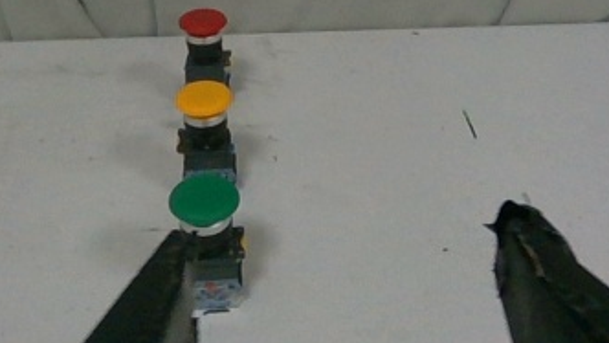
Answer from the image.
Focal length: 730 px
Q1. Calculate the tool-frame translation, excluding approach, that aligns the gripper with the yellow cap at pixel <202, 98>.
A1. left 4.3 cm; down 18.4 cm

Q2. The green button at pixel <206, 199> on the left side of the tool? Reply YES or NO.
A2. YES

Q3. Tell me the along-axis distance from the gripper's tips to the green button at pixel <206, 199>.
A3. 23.3 cm

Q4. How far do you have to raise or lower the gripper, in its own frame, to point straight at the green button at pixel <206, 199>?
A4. down 18.7 cm

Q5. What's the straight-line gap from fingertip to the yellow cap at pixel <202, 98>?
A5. 38.2 cm

